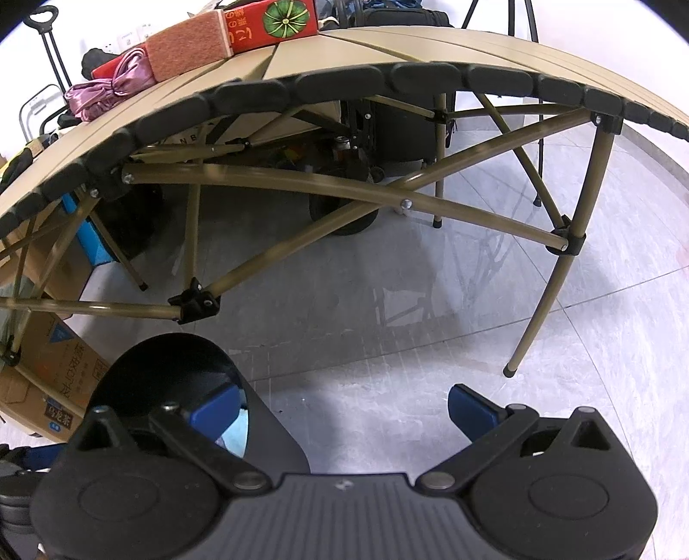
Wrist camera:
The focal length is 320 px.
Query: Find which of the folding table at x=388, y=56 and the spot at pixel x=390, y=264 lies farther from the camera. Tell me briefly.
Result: The more distant is the spot at pixel x=390, y=264.
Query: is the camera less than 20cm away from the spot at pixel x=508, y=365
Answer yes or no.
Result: no
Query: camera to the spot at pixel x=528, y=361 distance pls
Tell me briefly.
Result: Around 53cm.
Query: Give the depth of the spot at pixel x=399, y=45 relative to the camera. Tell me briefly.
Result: Maybe 13cm.
